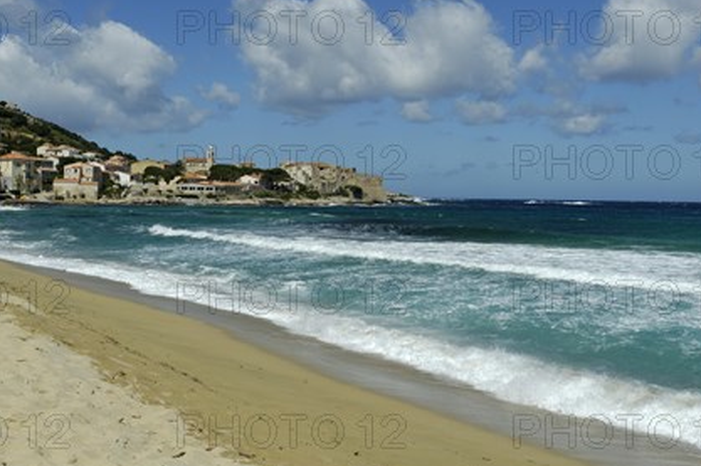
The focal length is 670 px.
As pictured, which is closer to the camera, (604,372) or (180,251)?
(604,372)

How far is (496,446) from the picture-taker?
8.32 metres

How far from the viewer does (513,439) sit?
28.7 ft

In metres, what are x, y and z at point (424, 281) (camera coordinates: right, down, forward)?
(2.40, 1.58, 22.02)

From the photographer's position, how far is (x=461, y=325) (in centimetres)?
1561

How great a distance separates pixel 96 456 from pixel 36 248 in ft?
104

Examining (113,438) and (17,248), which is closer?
(113,438)

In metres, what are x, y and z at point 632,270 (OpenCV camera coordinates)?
(10.27, 1.34, 24.68)

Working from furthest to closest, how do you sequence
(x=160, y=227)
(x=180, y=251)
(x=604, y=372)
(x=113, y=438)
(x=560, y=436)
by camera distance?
(x=160, y=227) → (x=180, y=251) → (x=604, y=372) → (x=560, y=436) → (x=113, y=438)

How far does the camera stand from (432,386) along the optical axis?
11.3 meters

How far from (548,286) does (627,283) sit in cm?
264

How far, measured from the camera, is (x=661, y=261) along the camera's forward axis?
27.9 metres

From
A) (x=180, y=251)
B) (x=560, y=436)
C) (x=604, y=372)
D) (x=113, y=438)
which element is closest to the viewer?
(x=113, y=438)

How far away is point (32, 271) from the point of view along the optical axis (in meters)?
23.8

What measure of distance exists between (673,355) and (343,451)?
8493 millimetres

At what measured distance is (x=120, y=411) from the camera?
744cm

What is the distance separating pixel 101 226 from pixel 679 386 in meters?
51.3

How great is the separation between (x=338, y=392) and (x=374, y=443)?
2.53 meters

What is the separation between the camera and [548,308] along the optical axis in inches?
686

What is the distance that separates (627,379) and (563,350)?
6.23 ft

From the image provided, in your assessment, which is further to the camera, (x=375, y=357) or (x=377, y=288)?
(x=377, y=288)

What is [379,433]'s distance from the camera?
8.25 metres

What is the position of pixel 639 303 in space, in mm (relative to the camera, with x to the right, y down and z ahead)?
(7695, 1874, 18099)
